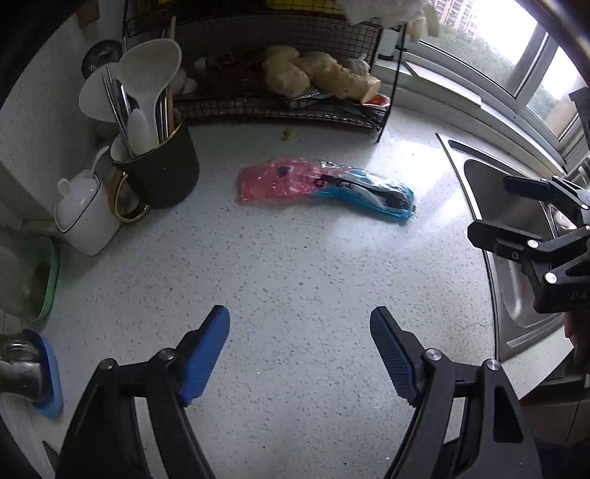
<question>At what distance from the camera does pixel <296, 52> appear? Tell me briefly.</question>
<answer>Estimated at 0.223m.</answer>
<question>closest to cam between the speckled white countertop seen at <295, 280> and pixel <278, 124>? Answer in a sentence.</question>
<answer>The speckled white countertop seen at <295, 280> is closer to the camera.</answer>
<question>how far between pixel <278, 124> and the speckled white countertop seen at <295, 280>
Tell me briefly.</question>
<answer>Roughly 0.242m in a straight line.</answer>
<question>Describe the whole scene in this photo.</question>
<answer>A speckled white kitchen counter has a pink and blue plastic package lying on it, with a black wire rack of food behind and a steel sink by a window on the right. On the left are a dark mug full of utensils, a white lidded pot and some other containers. An open gripper with blue pads reaches in from the bottom, and part of another black gripper shows on the right.</answer>
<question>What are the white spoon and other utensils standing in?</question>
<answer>They are standing in a dark mug with a gold-coloured handle.</answer>
<question>Between pixel <410, 418> and pixel <200, 210>, which is at greater depth? Tell me briefly.</question>
<answer>Farther: pixel <200, 210></answer>
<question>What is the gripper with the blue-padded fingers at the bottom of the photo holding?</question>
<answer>It is holding nothing; its fingers are open and empty.</answer>
